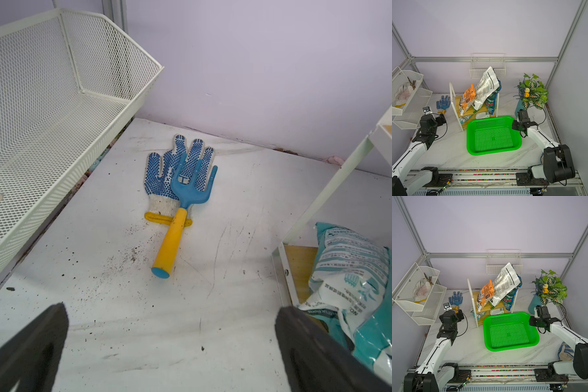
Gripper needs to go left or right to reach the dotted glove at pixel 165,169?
Left, judging by the image.
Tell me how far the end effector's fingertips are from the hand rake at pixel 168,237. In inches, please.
8.5 inches.
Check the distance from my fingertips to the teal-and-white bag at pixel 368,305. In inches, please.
Something like 7.0 inches.
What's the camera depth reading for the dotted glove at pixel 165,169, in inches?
16.4 inches, roughly.
